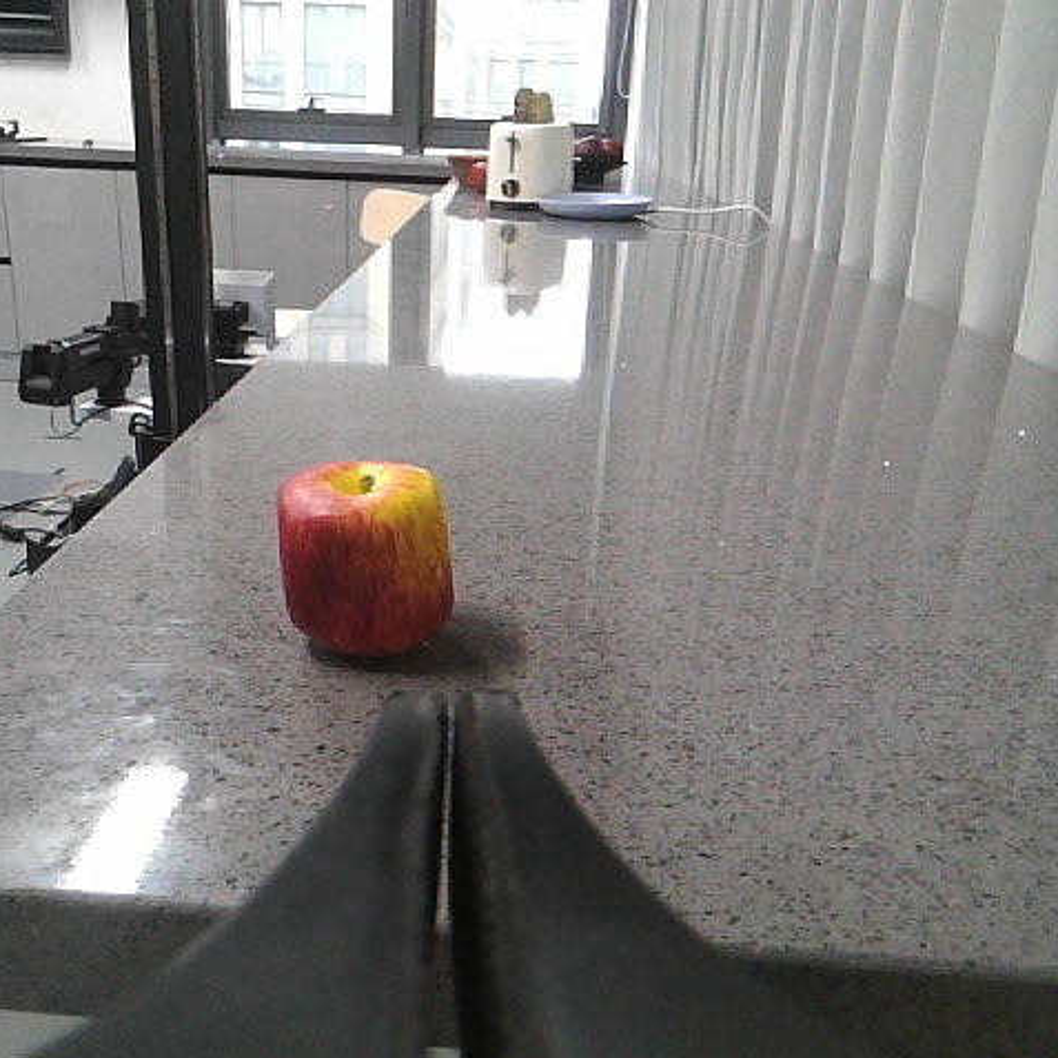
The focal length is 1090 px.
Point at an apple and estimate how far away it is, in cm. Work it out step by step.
Pixel: (362, 531)
Edge pixels: (357, 462), (373, 655)
Size in the image = sqrt((373 - 357)^2 + (655 - 462)^2) = 194 px
True size: about 7.3 cm
Depth = focal length * true size / size in the image = 1090 * 7.3 / 194 = 41.0 cm
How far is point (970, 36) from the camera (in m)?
1.183
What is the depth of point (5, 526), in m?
2.837
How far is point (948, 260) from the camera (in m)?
1.253
